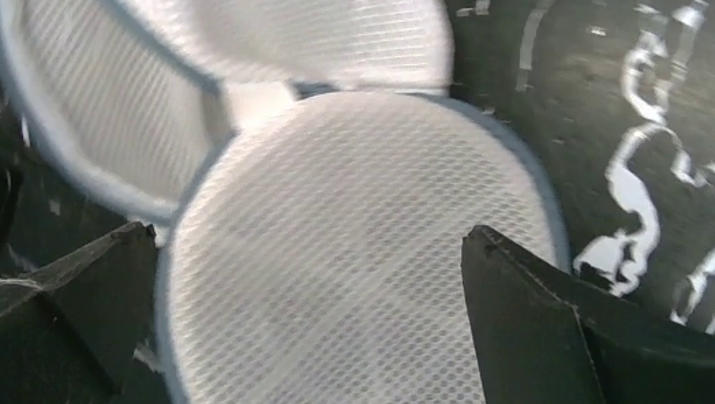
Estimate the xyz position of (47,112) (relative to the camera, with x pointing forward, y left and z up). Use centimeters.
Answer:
(22.1, 12.0, 3.4)

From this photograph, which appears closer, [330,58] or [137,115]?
[330,58]

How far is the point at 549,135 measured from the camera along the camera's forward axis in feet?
0.81

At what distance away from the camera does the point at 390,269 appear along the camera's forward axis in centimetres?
23.4

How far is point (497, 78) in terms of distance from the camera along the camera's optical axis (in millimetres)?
256

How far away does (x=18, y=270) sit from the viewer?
0.39m

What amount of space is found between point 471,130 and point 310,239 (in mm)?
73

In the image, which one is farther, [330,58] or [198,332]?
[330,58]

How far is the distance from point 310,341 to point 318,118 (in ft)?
0.27

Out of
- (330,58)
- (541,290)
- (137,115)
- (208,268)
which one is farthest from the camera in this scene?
(137,115)

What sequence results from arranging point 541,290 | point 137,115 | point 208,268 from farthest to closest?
1. point 137,115
2. point 208,268
3. point 541,290

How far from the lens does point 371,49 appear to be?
224 mm

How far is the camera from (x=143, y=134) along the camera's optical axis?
0.847 feet

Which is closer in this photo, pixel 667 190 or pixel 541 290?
pixel 541 290

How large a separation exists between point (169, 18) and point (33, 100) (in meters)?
0.07

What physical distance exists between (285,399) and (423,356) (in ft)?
0.19

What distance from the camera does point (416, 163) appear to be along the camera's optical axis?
0.23 m

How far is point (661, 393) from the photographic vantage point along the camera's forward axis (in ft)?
0.21

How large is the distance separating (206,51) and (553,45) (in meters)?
0.14

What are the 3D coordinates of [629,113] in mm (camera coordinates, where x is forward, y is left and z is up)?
(235, -107, 35)

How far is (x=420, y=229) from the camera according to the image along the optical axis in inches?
9.25

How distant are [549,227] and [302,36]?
0.12 metres

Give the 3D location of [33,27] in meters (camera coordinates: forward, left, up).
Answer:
(0.235, 0.134, 0.072)
